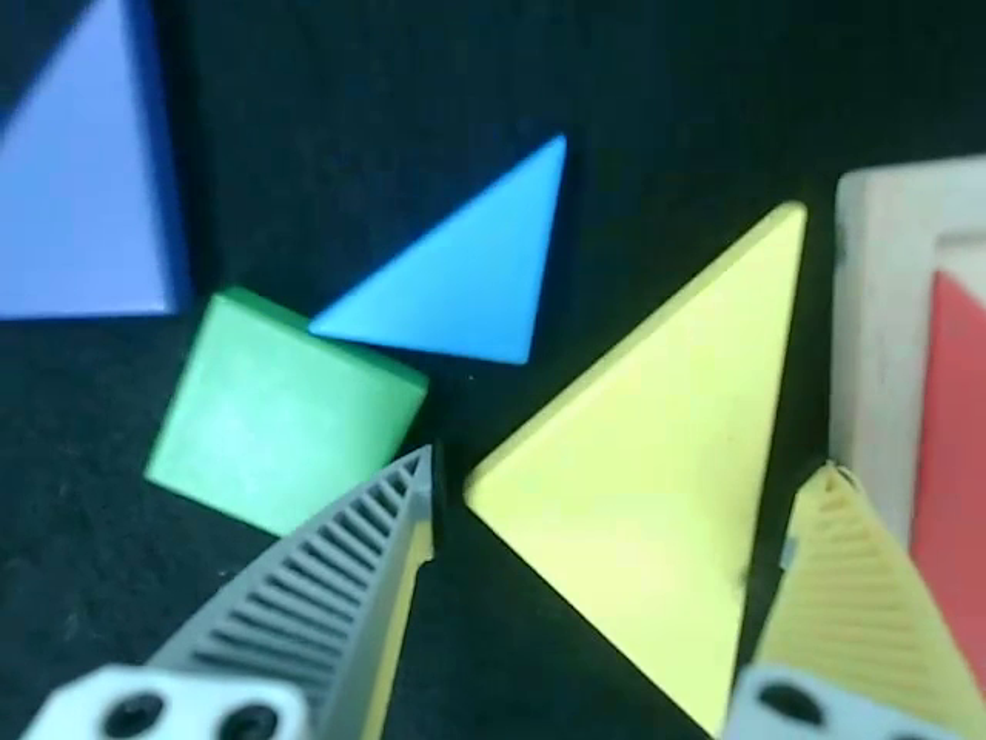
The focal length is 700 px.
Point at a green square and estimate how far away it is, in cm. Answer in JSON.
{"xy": [279, 407], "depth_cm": 10.8}
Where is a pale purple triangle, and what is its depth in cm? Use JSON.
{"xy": [85, 185], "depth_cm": 10.0}
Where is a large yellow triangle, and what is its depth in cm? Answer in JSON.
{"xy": [663, 511], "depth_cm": 11.2}
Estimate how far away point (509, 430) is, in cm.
11.8
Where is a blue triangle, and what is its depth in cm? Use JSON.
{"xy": [455, 270], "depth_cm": 10.2}
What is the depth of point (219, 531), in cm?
12.5
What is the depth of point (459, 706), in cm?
13.5
